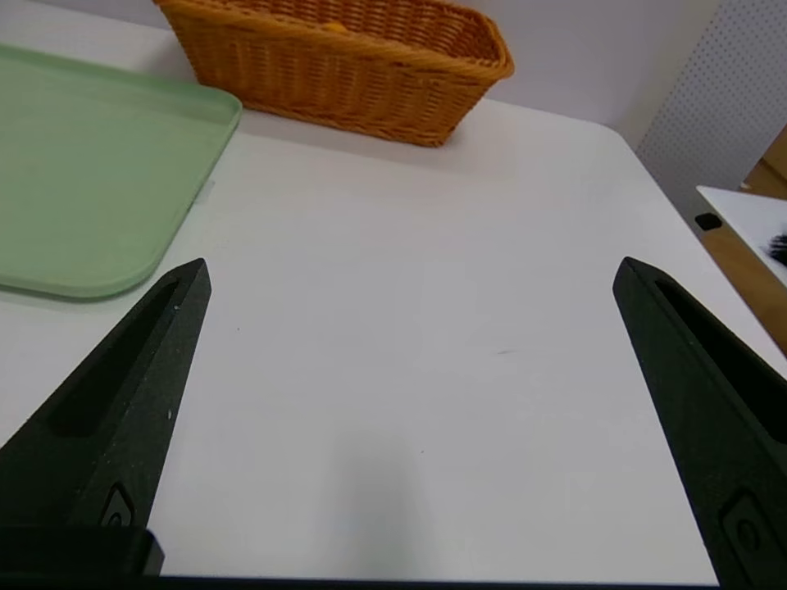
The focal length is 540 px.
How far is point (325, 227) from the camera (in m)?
0.35
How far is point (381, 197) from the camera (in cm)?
40.0
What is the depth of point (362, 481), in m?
0.22
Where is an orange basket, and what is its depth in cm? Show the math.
Location: (379, 68)
Opposite edges: (195, 72), (511, 72)
Size in the image = 511 - 195 = 316 px
Actual size ≈ 25.8 cm
Distance = focal length × actual size / size in the image = 540 × 25.8 / 316 = 44.1 cm
